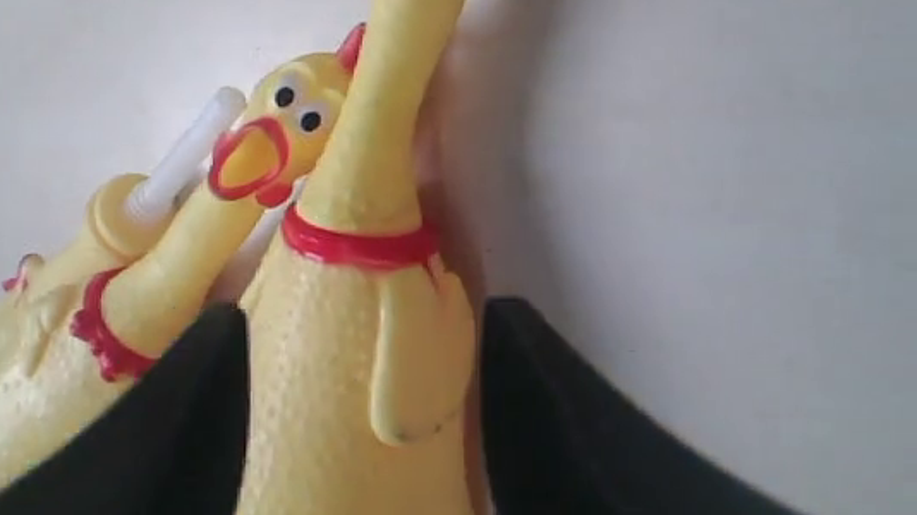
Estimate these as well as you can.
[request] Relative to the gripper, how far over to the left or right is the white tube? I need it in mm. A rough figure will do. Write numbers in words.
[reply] Left eighty-six millimetres.
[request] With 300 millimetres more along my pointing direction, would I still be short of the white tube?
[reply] No.
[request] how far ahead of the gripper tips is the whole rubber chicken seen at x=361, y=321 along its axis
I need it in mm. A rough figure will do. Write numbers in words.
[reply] Ninety-six millimetres.
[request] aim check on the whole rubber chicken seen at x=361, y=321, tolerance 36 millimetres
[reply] No.
